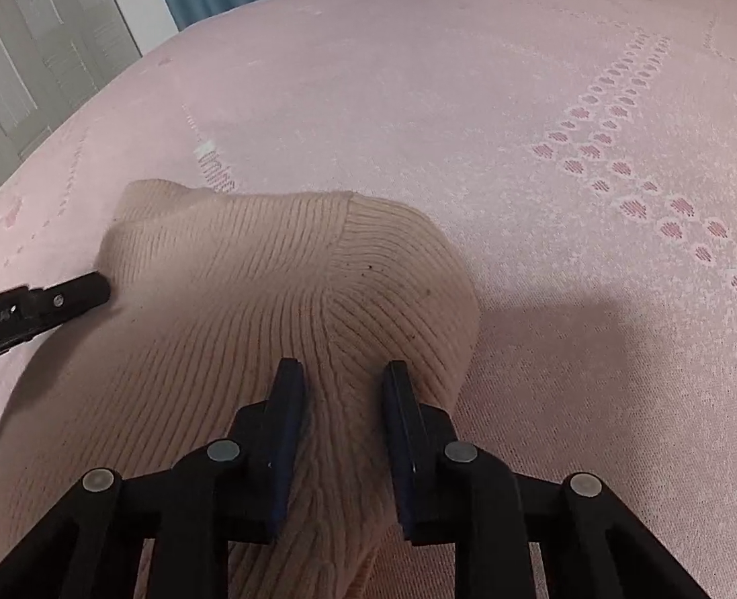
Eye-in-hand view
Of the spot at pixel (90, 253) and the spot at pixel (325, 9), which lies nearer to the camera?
That would be the spot at pixel (90, 253).
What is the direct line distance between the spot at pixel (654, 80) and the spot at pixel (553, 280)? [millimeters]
Just about 286 mm.
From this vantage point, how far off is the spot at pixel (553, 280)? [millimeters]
About 183 mm from the camera.
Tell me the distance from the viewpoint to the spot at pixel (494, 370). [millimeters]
That's 163 mm.
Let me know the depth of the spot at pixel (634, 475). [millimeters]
Somewhere near 119 mm.
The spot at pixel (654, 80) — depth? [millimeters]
About 283 mm from the camera.
